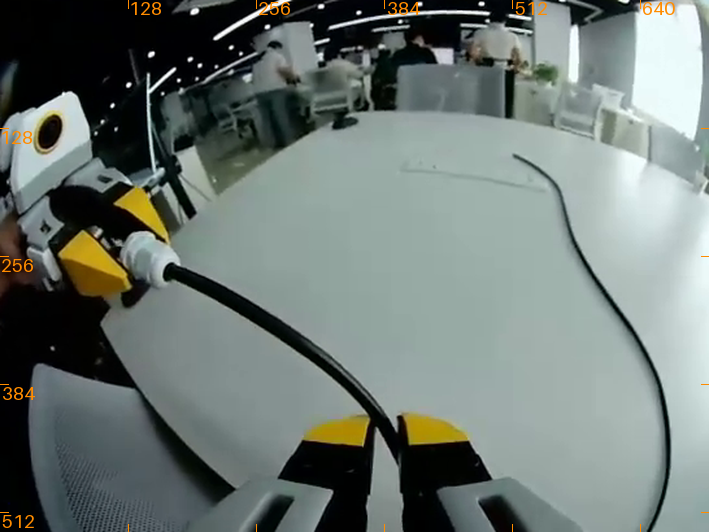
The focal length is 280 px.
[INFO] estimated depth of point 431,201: 429 mm
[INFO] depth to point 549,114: 2070 mm
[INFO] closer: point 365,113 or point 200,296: Point 200,296
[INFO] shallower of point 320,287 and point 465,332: Point 465,332
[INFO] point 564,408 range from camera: 161 mm
